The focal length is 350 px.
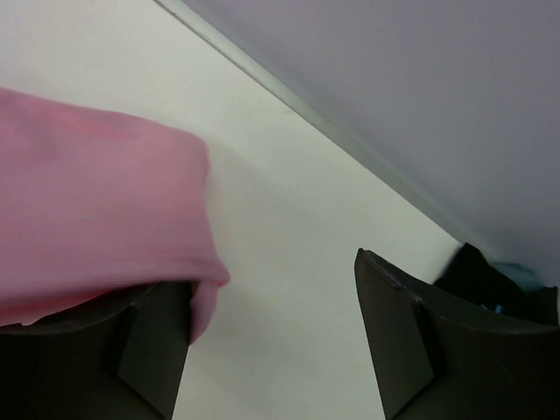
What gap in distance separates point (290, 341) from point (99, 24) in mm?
414

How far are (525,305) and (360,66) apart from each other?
381 millimetres

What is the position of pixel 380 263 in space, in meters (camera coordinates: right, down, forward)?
(0.036, 0.019, 0.119)

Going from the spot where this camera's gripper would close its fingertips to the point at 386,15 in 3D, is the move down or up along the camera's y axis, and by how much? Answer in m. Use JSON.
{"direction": "up", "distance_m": 0.192}

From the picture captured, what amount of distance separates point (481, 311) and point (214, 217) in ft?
1.092

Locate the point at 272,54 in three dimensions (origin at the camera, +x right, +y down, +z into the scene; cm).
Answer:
(-0.5, -19.0, 42.5)

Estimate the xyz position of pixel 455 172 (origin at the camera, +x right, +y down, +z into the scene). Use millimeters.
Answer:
(229, -46, 440)

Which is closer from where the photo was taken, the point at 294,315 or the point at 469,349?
the point at 469,349

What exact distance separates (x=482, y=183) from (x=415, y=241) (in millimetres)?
117

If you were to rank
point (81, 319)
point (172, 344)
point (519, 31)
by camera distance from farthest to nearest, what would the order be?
point (519, 31), point (172, 344), point (81, 319)

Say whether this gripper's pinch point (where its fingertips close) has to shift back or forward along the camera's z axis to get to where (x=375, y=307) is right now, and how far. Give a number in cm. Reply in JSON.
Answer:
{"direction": "back", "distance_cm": 3.3}

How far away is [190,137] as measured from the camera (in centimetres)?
38.6

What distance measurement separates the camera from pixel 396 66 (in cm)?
34.4

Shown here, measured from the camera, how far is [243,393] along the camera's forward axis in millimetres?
377

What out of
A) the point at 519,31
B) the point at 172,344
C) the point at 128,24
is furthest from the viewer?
the point at 128,24

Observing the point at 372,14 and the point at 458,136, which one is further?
the point at 458,136

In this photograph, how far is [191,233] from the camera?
1.203 feet

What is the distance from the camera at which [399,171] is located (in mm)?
495

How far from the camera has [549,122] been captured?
0.312 m

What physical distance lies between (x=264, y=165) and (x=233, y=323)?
0.186 metres

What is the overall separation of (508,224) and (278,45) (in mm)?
392

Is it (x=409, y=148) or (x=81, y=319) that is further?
(x=409, y=148)

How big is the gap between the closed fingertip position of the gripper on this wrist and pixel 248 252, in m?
0.253

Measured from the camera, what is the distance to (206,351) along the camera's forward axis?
36.8 cm

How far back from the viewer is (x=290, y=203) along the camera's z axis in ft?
1.400

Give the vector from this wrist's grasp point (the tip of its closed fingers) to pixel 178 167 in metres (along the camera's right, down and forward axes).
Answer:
(-0.106, -0.065, 0.222)

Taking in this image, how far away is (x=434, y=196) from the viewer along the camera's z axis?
50.7 cm
